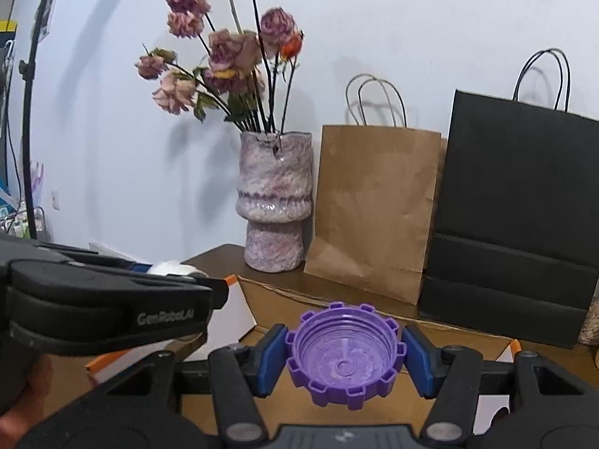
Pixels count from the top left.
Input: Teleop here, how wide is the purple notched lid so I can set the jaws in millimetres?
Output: 47
